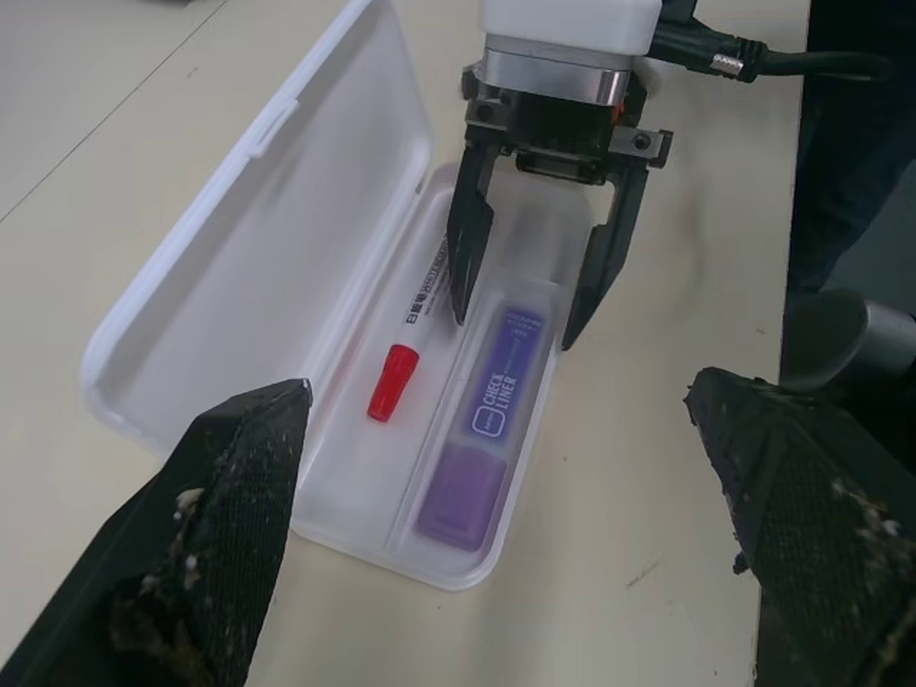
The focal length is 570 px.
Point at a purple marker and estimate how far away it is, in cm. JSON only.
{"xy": [481, 447], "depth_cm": 22.2}
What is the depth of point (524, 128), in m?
0.205
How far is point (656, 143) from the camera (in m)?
0.197
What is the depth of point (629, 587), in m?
0.213
